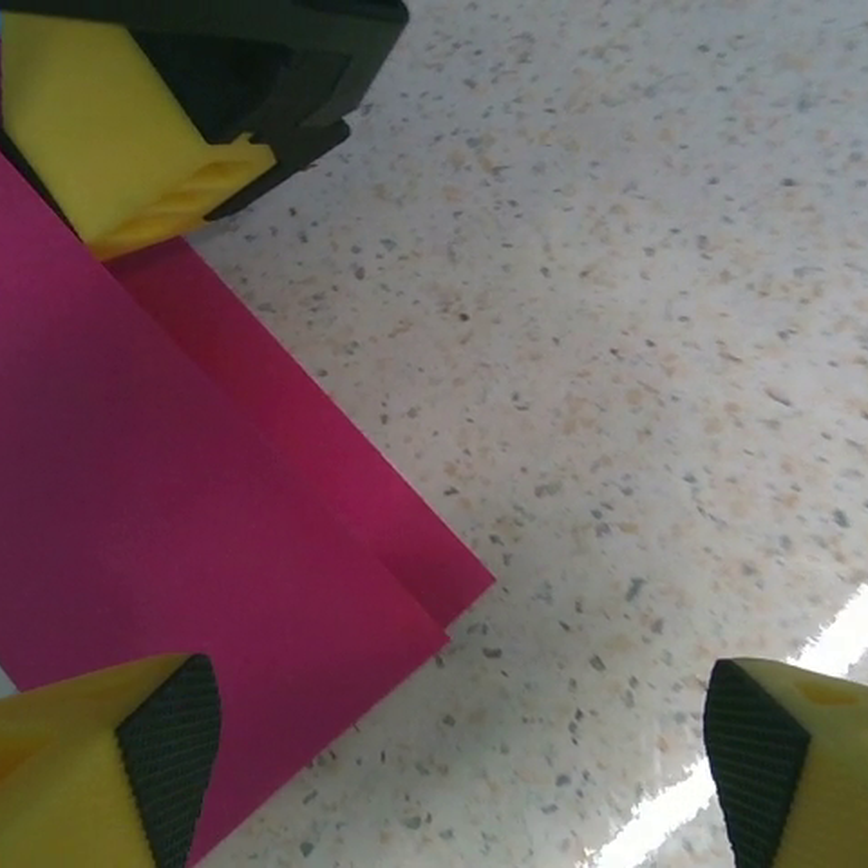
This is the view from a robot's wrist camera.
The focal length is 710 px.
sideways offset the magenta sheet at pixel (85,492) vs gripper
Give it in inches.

left by 2.7 inches

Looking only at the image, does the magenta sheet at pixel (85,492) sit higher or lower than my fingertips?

higher

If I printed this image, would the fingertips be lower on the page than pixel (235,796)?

no

